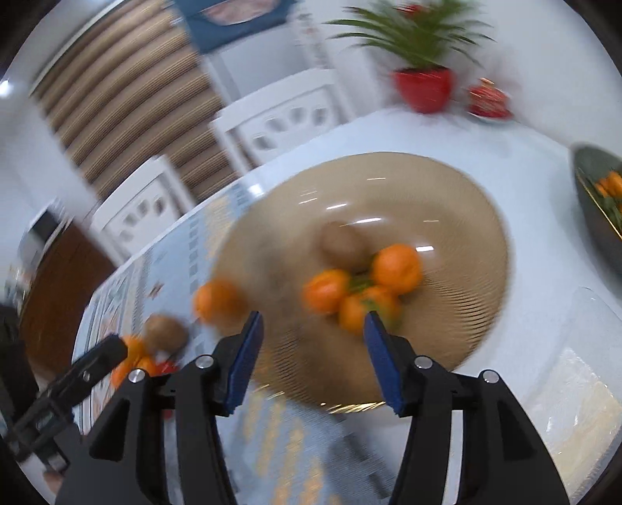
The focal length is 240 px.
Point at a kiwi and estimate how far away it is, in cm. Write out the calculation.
Location: (344, 248)
Opposite edges: (338, 268), (351, 225)
Apparent span = sqrt((351 - 338)^2 + (268 - 225)^2) = 45 px
True span ≈ 4.4 cm
Depth = focal length * true span / apparent span = 240 * 4.4 / 45 = 23.5 cm
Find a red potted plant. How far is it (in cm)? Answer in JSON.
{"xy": [428, 84], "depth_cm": 38.2}
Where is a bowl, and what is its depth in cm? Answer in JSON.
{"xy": [407, 199], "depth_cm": 24.5}
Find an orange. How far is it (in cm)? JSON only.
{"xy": [396, 267], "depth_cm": 19.6}
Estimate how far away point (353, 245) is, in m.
0.223
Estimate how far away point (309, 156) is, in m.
0.485
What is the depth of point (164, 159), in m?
0.558
